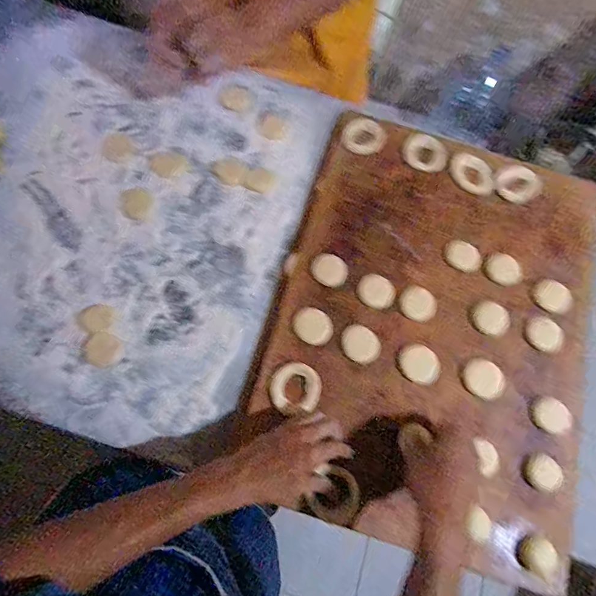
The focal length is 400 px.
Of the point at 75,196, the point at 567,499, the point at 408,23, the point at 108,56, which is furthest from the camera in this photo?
the point at 408,23

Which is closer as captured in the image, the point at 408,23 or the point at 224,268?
the point at 224,268

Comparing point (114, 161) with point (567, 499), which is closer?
point (567, 499)

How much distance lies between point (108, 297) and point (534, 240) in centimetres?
63.7

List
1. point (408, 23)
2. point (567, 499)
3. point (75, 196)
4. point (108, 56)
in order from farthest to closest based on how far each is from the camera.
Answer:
point (408, 23)
point (108, 56)
point (75, 196)
point (567, 499)

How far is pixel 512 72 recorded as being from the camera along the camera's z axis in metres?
1.59

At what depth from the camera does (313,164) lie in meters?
0.66

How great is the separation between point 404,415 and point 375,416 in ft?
0.12

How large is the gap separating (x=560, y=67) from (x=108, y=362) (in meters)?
1.80

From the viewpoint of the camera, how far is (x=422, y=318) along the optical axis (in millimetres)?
569

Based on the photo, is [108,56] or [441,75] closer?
[108,56]

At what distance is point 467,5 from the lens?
5.148 feet

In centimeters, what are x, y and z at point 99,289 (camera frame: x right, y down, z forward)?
(-28.0, -1.0, 54.5)

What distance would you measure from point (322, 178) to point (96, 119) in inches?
14.89

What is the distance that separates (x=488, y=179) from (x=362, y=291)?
291mm

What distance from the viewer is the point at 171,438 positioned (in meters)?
0.49

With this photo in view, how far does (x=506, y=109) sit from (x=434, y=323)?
1.46 meters

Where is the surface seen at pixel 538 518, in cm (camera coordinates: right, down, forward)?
(29.2, 27.1, 49.6)

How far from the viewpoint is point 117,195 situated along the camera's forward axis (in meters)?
0.59

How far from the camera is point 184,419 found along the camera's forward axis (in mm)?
507

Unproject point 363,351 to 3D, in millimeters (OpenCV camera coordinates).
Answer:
(87, 73, 543)

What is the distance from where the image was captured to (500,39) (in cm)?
156.3

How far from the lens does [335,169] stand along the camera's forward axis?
24.45 inches
